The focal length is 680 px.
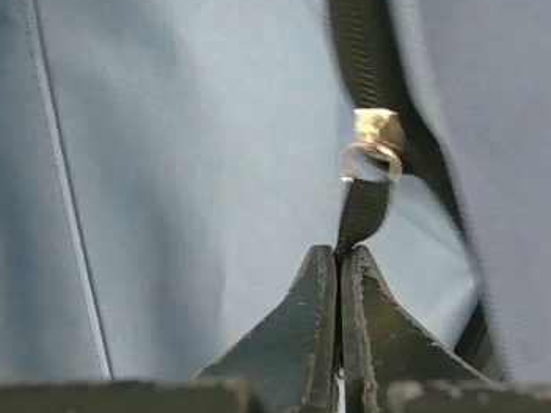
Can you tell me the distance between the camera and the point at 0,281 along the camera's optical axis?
222 mm

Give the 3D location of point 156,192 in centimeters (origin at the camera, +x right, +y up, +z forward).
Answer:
(-4.2, 0.5, 24.8)

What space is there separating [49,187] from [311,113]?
0.094m

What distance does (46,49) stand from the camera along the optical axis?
234 millimetres

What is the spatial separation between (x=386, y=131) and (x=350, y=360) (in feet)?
0.226

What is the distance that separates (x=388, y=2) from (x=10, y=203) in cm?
14.3

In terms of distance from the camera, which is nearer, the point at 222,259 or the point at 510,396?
the point at 510,396

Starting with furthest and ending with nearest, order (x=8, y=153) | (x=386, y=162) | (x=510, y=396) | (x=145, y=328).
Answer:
(x=145, y=328) > (x=8, y=153) > (x=386, y=162) > (x=510, y=396)

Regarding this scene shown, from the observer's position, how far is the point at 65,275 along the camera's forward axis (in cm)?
24.1

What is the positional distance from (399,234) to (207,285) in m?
0.074

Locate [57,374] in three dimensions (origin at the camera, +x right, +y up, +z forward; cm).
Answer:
(-7.4, -5.7, 24.3)

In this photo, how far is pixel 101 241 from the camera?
0.805 feet

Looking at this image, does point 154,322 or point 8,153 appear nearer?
point 8,153

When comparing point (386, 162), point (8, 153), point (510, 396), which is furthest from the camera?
point (8, 153)

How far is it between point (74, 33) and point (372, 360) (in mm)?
188

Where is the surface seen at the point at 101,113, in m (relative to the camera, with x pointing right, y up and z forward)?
(-0.059, 0.032, 0.240)

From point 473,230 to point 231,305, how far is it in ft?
0.425

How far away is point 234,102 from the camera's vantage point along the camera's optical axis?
248 millimetres

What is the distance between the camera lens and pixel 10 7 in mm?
226

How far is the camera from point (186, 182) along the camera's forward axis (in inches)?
9.80

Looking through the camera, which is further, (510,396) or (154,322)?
(154,322)

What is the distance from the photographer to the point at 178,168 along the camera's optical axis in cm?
24.8

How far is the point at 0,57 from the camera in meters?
0.223
